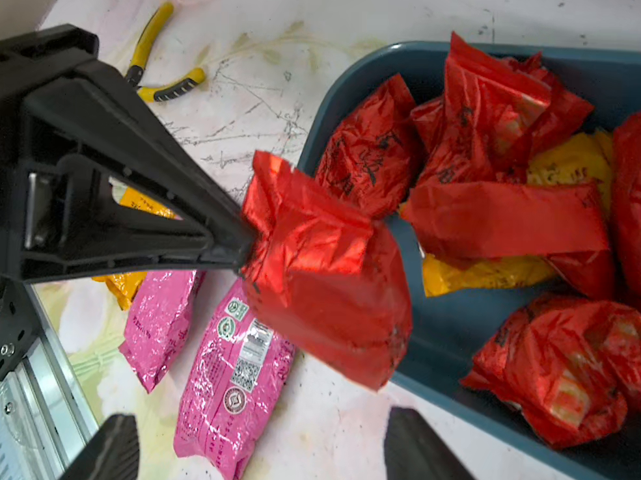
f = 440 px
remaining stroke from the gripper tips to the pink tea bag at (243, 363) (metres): 0.151
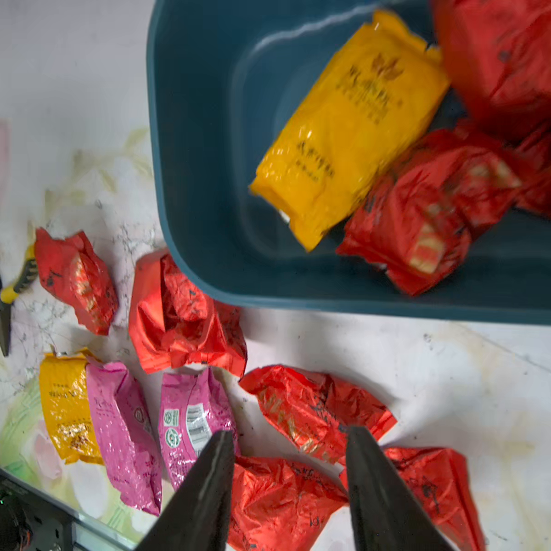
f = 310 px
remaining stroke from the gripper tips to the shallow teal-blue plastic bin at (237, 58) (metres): 0.176
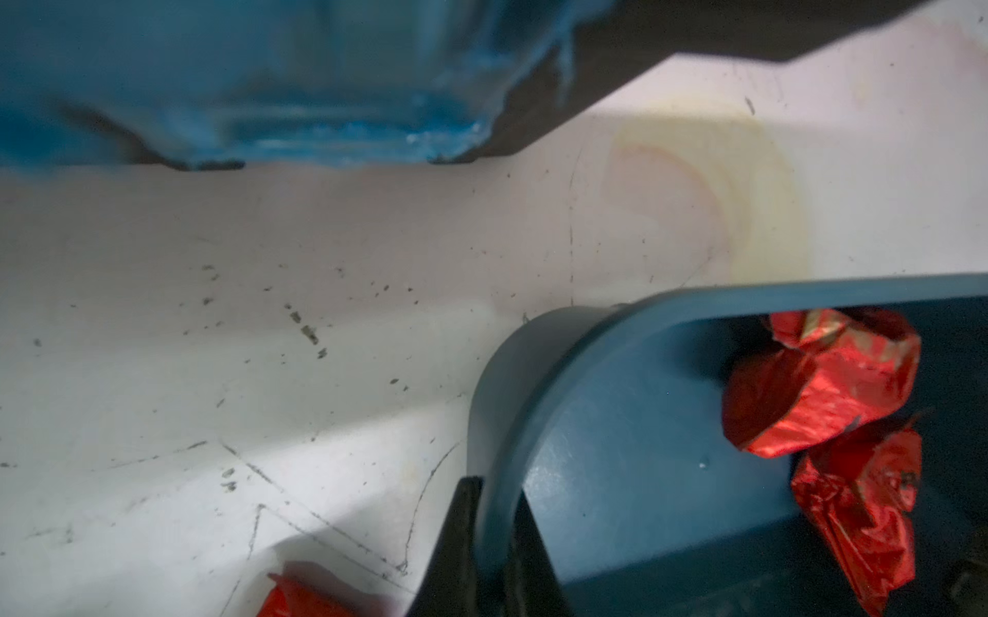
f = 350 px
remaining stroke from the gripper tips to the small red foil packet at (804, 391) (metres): 0.029
